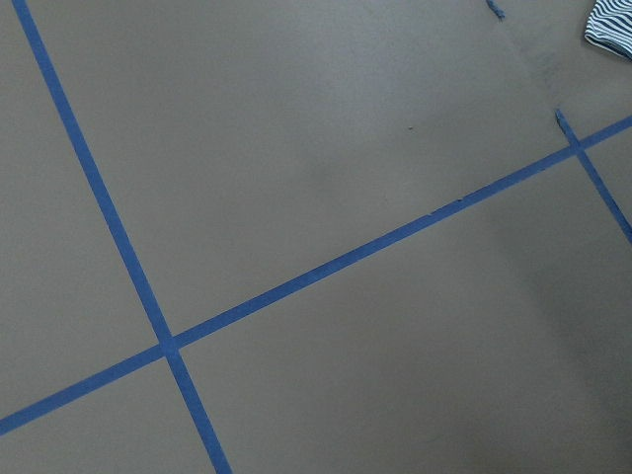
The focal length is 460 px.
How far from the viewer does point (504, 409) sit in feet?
1.21

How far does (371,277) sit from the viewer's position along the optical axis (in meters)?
0.38

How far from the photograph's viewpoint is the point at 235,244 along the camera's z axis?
36.4 cm

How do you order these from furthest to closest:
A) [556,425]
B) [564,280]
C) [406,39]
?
1. [406,39]
2. [564,280]
3. [556,425]

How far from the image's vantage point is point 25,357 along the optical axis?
32.4 cm

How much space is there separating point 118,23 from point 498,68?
34.7 cm

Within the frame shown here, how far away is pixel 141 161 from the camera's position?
367 millimetres

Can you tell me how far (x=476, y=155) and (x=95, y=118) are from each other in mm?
326

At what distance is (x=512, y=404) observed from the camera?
37.1 cm

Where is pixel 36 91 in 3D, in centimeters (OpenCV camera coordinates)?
(-22.5, -11.9, 36.6)

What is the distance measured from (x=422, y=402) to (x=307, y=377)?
9.3 cm

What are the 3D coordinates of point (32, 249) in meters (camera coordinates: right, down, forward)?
(-0.211, 0.007, 0.340)

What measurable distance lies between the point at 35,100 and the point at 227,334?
0.792 ft

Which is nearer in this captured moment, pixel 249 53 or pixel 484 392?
pixel 484 392

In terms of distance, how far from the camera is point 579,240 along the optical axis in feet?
1.35

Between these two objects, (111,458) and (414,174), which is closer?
(111,458)

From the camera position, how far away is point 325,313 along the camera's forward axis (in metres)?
0.36

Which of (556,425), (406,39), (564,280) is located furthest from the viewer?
(406,39)

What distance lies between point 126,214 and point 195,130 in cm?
8.8

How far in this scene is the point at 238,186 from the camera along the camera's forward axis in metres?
0.38

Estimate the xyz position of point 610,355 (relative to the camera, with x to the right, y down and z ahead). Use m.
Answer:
(0.253, 0.099, 0.394)

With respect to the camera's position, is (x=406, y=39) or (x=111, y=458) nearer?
(x=111, y=458)

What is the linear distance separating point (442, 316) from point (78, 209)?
300mm
